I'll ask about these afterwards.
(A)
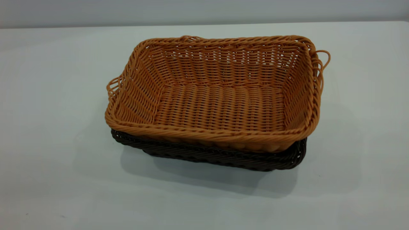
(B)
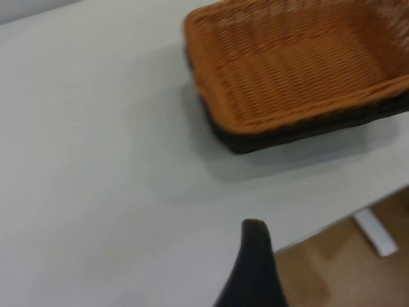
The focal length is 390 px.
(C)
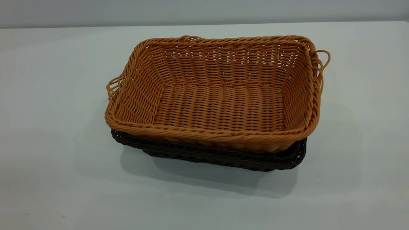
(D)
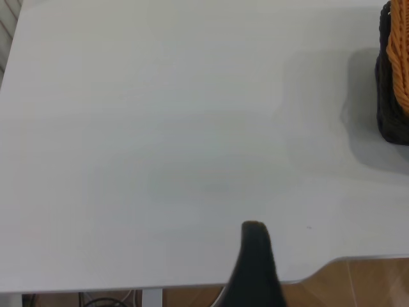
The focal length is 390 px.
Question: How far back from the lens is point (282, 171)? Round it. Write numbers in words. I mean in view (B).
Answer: fifty-seven centimetres

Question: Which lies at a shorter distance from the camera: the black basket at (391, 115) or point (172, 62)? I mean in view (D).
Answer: the black basket at (391, 115)

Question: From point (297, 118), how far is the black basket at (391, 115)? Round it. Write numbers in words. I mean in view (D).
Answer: twelve centimetres

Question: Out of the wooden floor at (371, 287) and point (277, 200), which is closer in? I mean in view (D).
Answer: point (277, 200)

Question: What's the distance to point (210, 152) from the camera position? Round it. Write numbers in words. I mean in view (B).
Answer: fifty-eight centimetres

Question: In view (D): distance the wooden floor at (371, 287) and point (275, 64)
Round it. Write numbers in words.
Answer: one hundred five centimetres

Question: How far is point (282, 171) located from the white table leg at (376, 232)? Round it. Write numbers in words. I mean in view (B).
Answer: one hundred six centimetres

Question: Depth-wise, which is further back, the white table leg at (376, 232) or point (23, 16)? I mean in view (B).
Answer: the white table leg at (376, 232)

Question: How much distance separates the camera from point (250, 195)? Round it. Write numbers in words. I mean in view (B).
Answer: fifty-five centimetres

